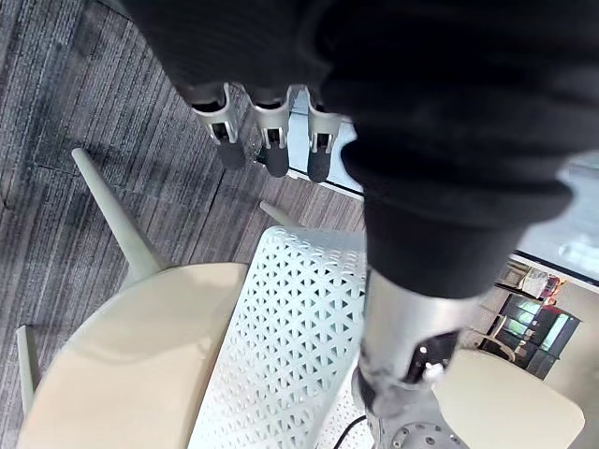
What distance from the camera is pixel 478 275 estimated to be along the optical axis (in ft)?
0.26

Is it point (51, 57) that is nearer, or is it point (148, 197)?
point (51, 57)

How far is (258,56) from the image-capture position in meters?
0.06

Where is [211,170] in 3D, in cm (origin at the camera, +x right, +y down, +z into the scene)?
(-21.3, -13.7, 62.9)

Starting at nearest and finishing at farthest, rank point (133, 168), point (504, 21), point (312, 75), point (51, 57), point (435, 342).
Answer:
1. point (504, 21)
2. point (312, 75)
3. point (435, 342)
4. point (51, 57)
5. point (133, 168)

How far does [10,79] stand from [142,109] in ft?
0.55

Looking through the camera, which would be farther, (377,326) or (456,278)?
(377,326)

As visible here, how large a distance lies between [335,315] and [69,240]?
21.36 inches

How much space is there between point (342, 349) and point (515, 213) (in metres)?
0.15

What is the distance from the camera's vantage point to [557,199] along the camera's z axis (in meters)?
0.06

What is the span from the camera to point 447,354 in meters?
0.10

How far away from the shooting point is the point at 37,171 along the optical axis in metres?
0.44

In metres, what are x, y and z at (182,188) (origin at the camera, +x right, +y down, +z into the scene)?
(-0.266, -0.092, 0.598)

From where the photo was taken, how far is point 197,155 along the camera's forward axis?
0.59m

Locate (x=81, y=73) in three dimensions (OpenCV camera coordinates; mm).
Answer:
(-344, -241, 428)

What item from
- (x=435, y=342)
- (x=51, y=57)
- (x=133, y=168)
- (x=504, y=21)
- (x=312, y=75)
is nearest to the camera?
(x=504, y=21)

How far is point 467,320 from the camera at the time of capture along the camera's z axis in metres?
0.09

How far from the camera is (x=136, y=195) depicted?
543 millimetres

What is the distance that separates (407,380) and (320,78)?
4.47 inches

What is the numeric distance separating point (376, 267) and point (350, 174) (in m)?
0.03

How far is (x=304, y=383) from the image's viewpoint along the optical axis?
20.3 centimetres

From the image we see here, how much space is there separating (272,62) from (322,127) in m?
0.08

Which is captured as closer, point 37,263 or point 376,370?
point 376,370
